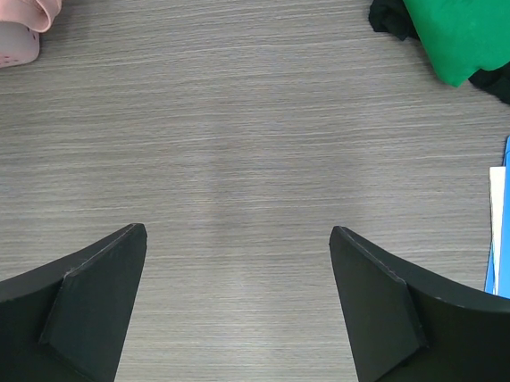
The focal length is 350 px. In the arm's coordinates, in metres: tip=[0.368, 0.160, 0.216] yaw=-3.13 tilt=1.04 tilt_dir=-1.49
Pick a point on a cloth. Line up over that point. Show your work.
Cloth: at (29, 2)
Where the gripper would land: (262, 242)
Gap right in the image ≈ -0.195 m
Gap up in the image ≈ 0.203 m
Image right, in the arm's axes = (cos(yaw), sin(yaw)) = (cos(-3.13), sin(-3.13)) = (-1.000, -0.012)
Image up, in the arm's axes = (-sin(yaw), cos(yaw)) = (0.012, -1.000)
Move = gap right × image right + gap up × image up = -0.195 × (-1.000, -0.012) + 0.203 × (0.012, -1.000) = (0.197, -0.201) m
New position = tip + move = (0.368, 0.160) + (0.197, -0.201) = (0.565, -0.041) m
Length of the move = √(0.197² + (-0.201)²) = 0.281 m
Lined up before the move (within 0.02 m)? 0.281 ≥ 0.02, so no
